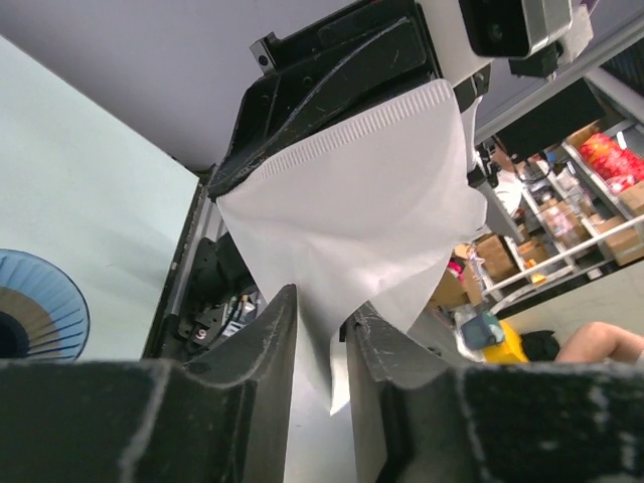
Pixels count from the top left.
Is the thin white paper coffee filter seen at (365, 205) positioned to the left or right of the gripper in this frame?
Right

Looking down the gripper's axis, how far ahead of the tips is the thin white paper coffee filter seen at (365, 205)? Answer in centimeters.
2.5 cm

